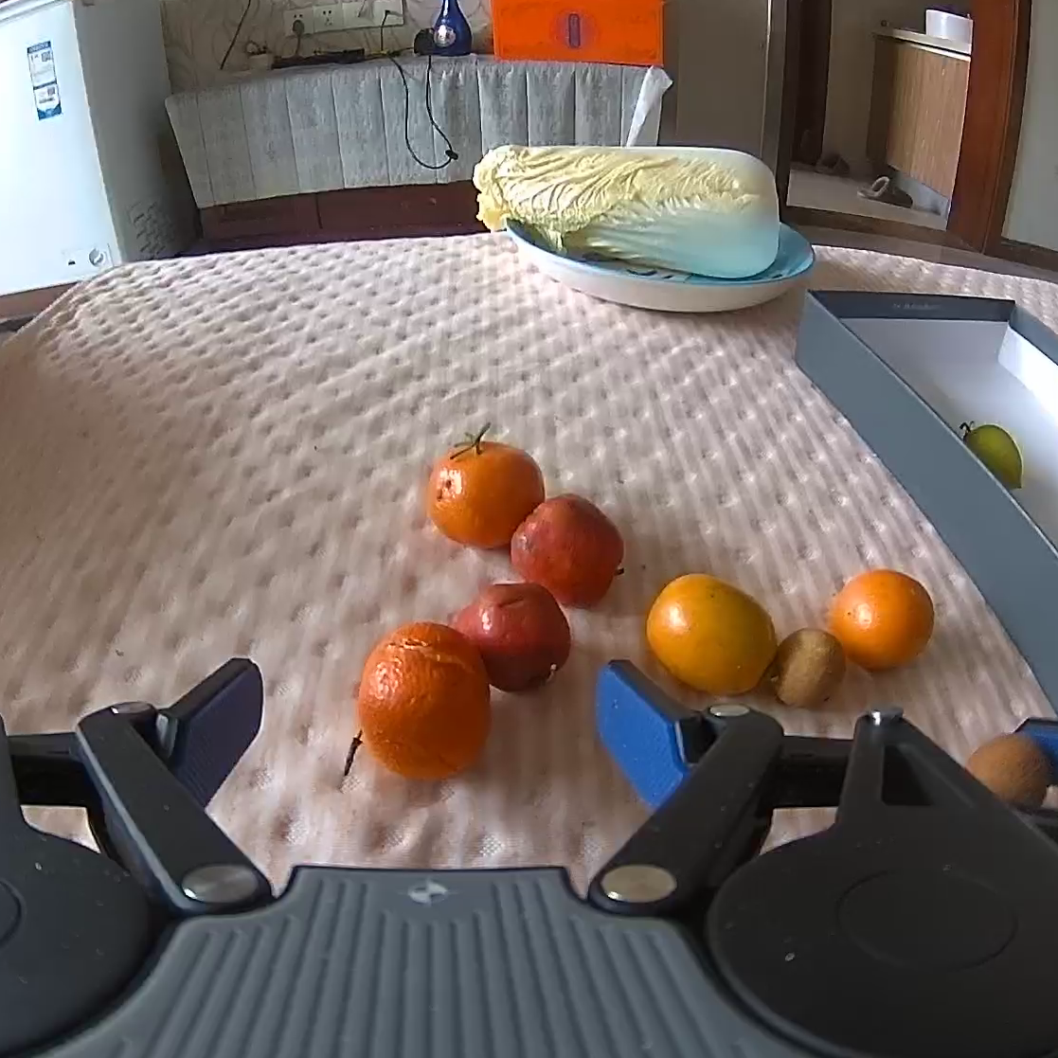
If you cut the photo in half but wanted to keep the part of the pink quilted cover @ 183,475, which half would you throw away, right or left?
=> Right
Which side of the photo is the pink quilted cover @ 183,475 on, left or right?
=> Left
